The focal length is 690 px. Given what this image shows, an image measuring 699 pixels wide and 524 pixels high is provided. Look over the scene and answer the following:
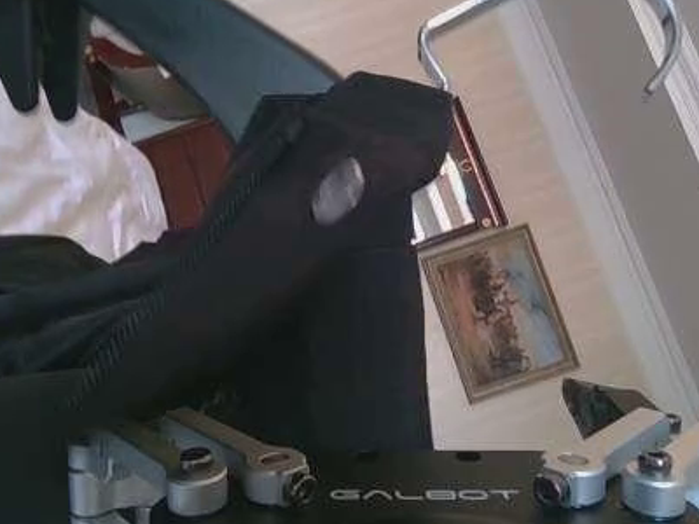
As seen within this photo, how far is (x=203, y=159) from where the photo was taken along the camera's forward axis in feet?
10.867

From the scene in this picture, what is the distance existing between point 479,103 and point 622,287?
1.274 metres

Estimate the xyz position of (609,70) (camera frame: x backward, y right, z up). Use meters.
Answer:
(-3.219, 1.251, 0.925)

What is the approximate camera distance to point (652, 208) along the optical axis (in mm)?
3295

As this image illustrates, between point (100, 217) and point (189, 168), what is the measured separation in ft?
6.544

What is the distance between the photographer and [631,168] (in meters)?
3.360

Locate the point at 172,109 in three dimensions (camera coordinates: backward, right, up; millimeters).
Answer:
(-3617, -938, 814)

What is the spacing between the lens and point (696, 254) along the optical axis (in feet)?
9.933

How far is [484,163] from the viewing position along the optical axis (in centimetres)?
374.6

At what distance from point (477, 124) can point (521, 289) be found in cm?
94.2

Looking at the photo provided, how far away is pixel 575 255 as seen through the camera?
3679 mm

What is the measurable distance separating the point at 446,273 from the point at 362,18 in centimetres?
154.0

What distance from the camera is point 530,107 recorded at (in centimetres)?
377.4

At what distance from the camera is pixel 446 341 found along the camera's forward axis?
11.998 feet

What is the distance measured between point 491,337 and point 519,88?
140.6 centimetres

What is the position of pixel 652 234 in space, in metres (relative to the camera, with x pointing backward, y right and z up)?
(-3.401, 1.531, 0.139)

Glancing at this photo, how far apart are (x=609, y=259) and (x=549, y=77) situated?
1.070m

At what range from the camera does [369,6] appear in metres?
3.878
